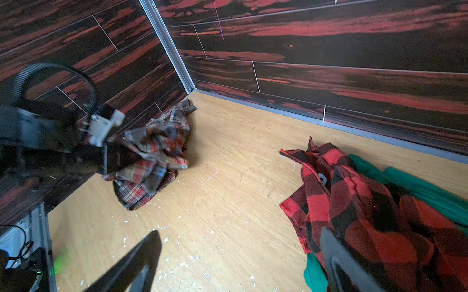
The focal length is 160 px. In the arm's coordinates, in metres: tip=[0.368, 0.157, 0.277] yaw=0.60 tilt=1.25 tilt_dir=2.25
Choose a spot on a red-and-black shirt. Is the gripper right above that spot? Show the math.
Red-and-black shirt: at (355, 202)
Going straight down, the gripper lands at: (274, 286)
Gap right in the image ≈ 0.119 m
Gap up in the image ≈ 0.058 m
Image right, in the arm's axes = (cos(yaw), sin(yaw)) = (cos(0.60), sin(0.60)) = (0.825, 0.565)
Image up, in the arm's axes = (-sin(yaw), cos(yaw)) = (-0.565, 0.825)
Move = gap right × image right + gap up × image up = 0.119 × (0.825, 0.565) + 0.058 × (-0.565, 0.825) = (0.065, 0.115) m
Target = tip + move = (0.368, 0.157) + (0.065, 0.115) = (0.433, 0.272) m
Length of the move = √(0.065² + 0.115²) = 0.132 m
Lined up (within 0.02 m)? 0.132 ≥ 0.02, so no
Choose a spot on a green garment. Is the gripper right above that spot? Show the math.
Green garment: at (417, 187)
Going straight down, the gripper lands at: (274, 286)
Gap right in the image ≈ 0.287 m
Gap up in the image ≈ 0.121 m
Image right, in the arm's axes = (cos(yaw), sin(yaw)) = (cos(0.60), sin(0.60)) = (0.825, 0.565)
Image up, in the arm's axes = (-sin(yaw), cos(yaw)) = (-0.565, 0.825)
Move = gap right × image right + gap up × image up = 0.287 × (0.825, 0.565) + 0.121 × (-0.565, 0.825) = (0.168, 0.262) m
Target = tip + move = (0.368, 0.157) + (0.168, 0.262) = (0.536, 0.419) m
Length of the move = √(0.168² + 0.262²) = 0.311 m
Lined up (within 0.02 m)? 0.311 ≥ 0.02, so no
